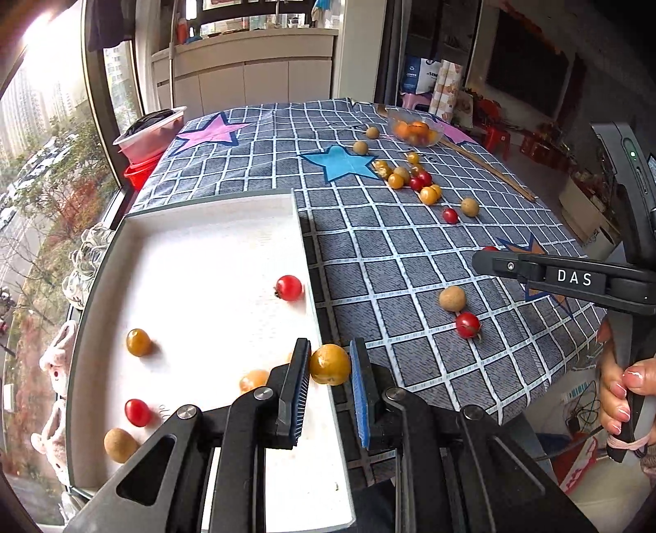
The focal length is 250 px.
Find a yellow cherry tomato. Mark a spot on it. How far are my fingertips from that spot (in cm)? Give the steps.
Where the fingertips would meet: at (330, 345), depth ≈ 13.1 cm
Yellow cherry tomato: at (330, 364), depth ≈ 10.7 cm
Ahead = object depth - fingertip depth = 10.7 - 13.1 = -2.4 cm
Right of the fingertips ≈ 0.0 cm
Down from the fingertips ≈ 0.2 cm
Total distance = √(ahead² + right² + down²) = √((-2.4)² + 0.0² + 0.2²) = 2.4 cm
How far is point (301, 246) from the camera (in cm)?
21.3
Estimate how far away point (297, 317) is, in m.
0.199
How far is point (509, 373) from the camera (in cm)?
17.6
